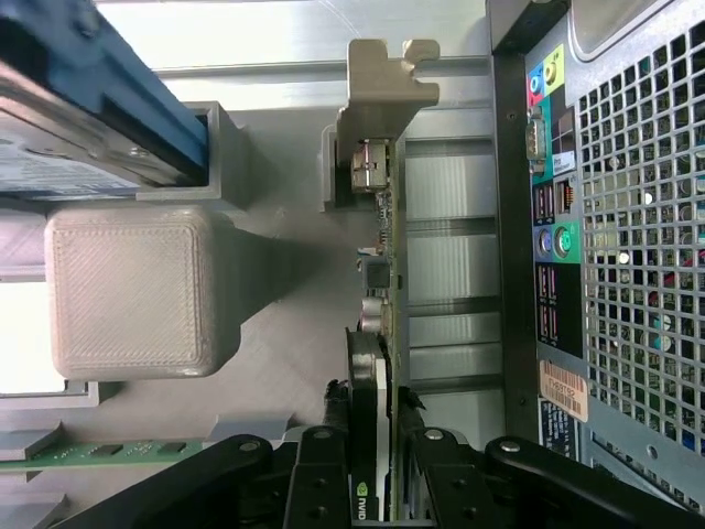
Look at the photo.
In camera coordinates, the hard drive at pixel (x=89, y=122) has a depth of 9.7 centimeters.
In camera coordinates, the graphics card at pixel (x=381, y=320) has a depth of 14.8 centimeters.
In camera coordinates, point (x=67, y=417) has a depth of 20.9 centimeters.
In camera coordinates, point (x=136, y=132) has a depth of 11.5 centimeters.
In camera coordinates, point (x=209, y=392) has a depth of 21.3 centimeters.
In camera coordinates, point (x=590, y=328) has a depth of 16.3 centimeters.
